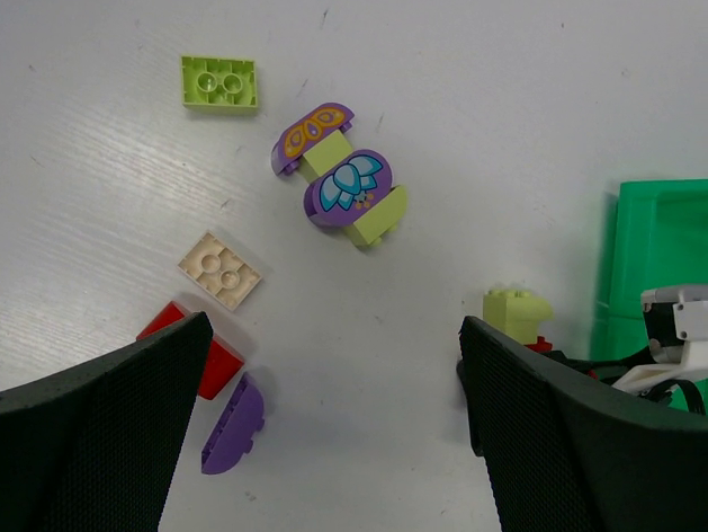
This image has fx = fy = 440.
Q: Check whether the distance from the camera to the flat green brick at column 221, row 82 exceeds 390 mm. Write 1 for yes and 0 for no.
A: 0
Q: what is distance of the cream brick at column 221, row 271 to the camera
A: The cream brick at column 221, row 271 sits about 291 mm away.
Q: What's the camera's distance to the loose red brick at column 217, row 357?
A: 272 mm from the camera.
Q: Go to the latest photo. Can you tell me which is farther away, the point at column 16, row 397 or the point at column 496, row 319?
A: The point at column 496, row 319, I'd say.
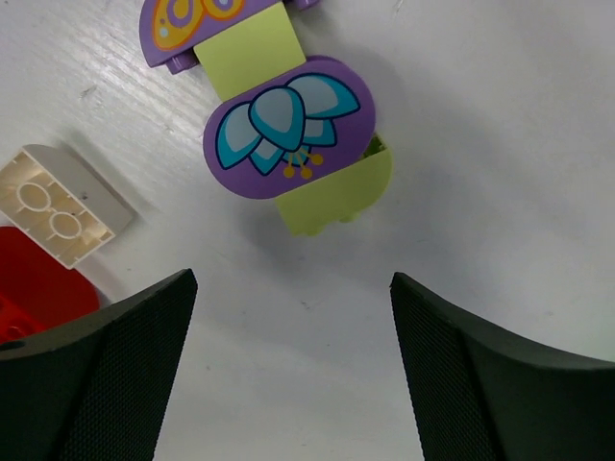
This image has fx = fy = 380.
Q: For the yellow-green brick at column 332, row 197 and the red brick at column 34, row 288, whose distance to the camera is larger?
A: The red brick, it's more distant.
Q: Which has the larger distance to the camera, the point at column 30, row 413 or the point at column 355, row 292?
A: Farther: the point at column 355, row 292
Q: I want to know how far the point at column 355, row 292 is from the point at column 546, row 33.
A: Somewhere around 141 mm.
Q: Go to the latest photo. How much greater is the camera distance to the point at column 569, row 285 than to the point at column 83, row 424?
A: I'd say 124 mm.
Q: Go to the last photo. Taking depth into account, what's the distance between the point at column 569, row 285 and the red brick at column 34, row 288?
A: roughly 268 mm
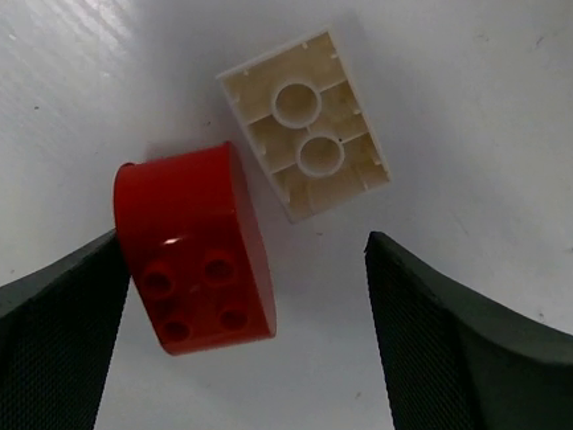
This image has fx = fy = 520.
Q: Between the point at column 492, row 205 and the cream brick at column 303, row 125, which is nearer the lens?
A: It looks like the cream brick at column 303, row 125 is nearer.
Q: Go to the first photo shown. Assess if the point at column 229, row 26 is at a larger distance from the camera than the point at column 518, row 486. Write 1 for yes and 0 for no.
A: 1
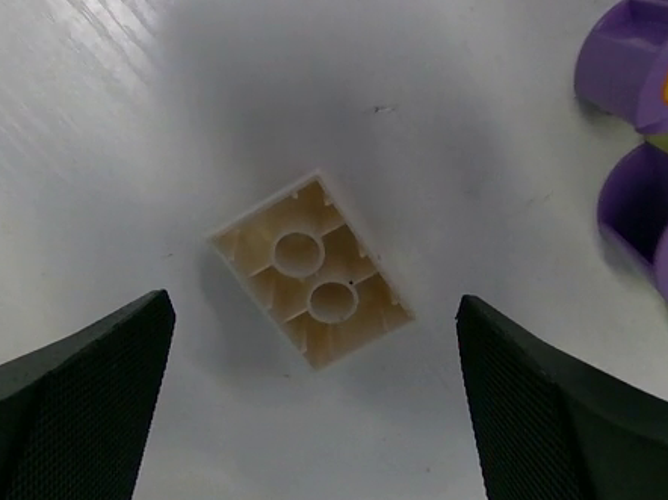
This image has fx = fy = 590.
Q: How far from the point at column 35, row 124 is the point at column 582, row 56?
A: Close to 135 mm.
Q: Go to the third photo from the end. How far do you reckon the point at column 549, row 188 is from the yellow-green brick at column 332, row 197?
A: Around 110 mm.
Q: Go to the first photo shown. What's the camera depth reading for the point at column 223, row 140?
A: Depth: 307 mm.
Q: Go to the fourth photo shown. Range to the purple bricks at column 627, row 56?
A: 122 mm or so.
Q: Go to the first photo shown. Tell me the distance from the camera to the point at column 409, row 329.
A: Maybe 355 mm.
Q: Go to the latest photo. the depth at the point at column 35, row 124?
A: Roughly 145 mm.
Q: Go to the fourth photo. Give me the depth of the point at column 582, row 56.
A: The camera is 141 mm from the point at column 582, row 56.
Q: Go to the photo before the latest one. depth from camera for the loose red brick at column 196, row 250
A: Somewhere near 131 mm.
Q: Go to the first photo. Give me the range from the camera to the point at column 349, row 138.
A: About 337 mm.
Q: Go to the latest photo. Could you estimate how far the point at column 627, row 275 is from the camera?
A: About 174 mm from the camera.
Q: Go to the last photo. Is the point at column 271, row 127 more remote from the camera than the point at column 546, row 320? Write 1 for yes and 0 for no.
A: 0
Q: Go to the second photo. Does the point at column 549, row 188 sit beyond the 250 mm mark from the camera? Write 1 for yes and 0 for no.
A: 0
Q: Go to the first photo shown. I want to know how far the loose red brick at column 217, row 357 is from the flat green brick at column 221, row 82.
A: I get 176 mm.
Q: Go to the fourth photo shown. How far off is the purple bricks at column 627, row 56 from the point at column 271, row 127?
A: About 82 mm apart.
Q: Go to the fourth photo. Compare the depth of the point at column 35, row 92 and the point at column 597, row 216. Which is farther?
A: The point at column 597, row 216 lies farther out.
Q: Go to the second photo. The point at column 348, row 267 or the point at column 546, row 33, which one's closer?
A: The point at column 546, row 33, it seems.
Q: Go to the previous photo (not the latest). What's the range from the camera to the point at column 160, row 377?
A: The depth is 205 mm.
